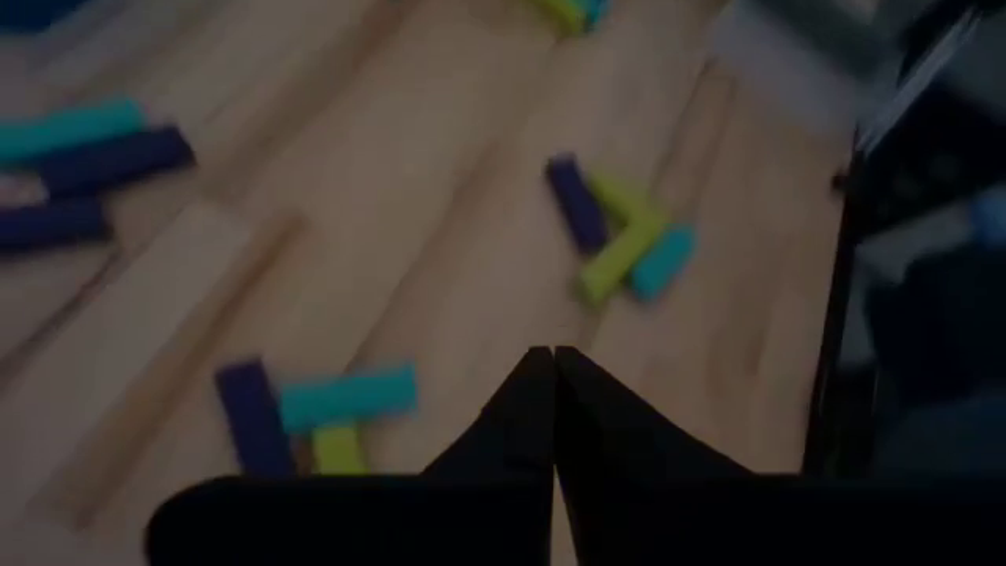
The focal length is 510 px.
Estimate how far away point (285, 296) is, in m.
0.313
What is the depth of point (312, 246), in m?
0.329
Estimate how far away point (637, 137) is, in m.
0.455
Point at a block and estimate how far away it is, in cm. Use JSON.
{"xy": [337, 401], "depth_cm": 28.8}
